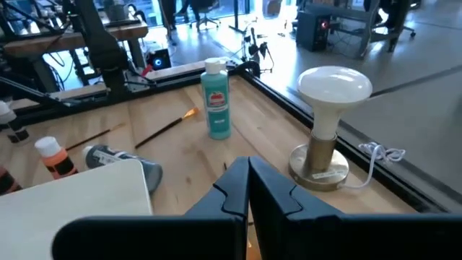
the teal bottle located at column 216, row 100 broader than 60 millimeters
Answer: No.
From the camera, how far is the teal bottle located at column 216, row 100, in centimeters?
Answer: 43.9 centimeters.
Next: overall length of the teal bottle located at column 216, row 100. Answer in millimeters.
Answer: 163 millimeters.
